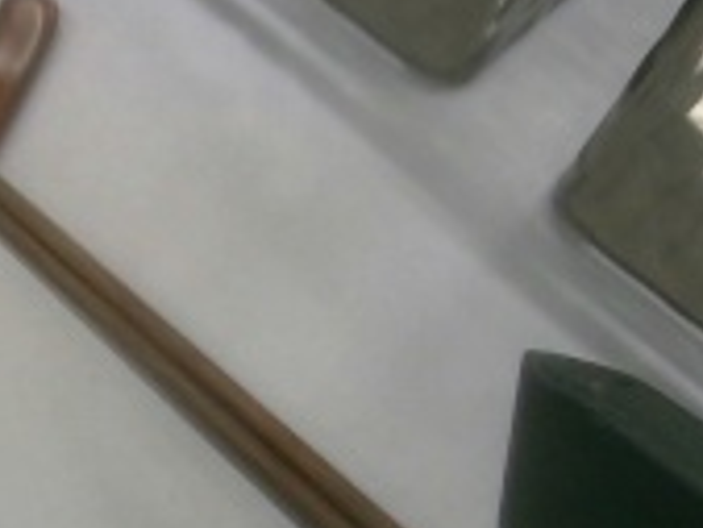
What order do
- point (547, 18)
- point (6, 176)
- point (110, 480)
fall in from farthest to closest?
1. point (547, 18)
2. point (6, 176)
3. point (110, 480)

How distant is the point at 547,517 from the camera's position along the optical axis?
0.314 ft

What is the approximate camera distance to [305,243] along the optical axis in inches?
8.38

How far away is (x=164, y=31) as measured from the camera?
0.768ft

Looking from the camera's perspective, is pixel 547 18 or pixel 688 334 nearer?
pixel 688 334

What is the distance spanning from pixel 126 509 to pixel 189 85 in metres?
0.11

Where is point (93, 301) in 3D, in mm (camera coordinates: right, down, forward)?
(-56, 8, 192)

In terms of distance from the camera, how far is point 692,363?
218mm

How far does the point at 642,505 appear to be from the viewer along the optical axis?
83mm

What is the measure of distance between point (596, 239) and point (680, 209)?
24 millimetres

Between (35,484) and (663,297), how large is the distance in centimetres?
14.3

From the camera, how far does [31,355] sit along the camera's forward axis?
186mm

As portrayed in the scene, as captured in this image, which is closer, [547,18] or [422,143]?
[422,143]

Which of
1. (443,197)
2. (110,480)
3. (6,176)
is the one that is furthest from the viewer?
(443,197)

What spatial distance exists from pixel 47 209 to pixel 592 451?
14.9cm

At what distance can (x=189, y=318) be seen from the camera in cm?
19.8

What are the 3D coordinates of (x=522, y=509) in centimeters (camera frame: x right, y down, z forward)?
(1.7, 2.6, 10.0)

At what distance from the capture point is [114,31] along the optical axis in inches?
9.10

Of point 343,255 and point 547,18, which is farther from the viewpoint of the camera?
point 547,18

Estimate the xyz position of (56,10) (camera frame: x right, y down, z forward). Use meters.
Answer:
(-0.074, -0.064, 0.223)

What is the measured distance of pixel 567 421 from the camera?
9.3cm

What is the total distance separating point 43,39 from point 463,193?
10.9cm
